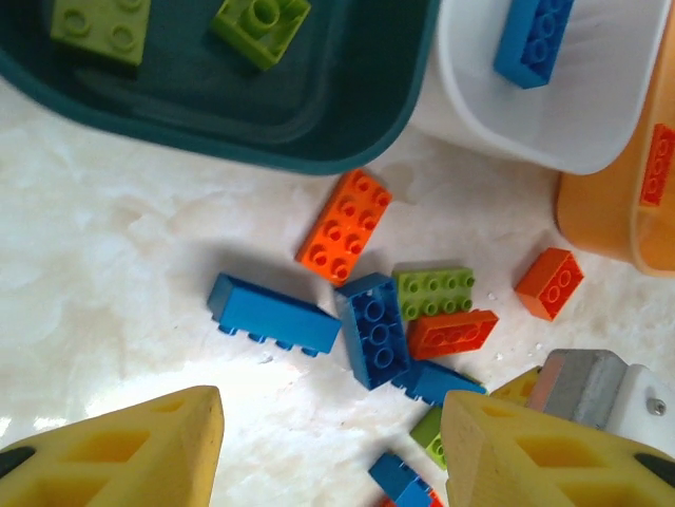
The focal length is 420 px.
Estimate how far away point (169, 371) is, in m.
0.217
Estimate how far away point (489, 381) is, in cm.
33.4
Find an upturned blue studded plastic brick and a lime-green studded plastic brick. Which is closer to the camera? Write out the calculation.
Upturned blue studded plastic brick: pixel (374, 327), depth ≈ 24.6 cm
Lime-green studded plastic brick: pixel (432, 290), depth ≈ 27.2 cm
Depths: 24.6 < 27.2
Closer to the camera: upturned blue studded plastic brick
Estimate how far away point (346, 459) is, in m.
0.282
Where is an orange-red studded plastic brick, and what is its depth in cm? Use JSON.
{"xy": [451, 333], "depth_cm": 28.1}
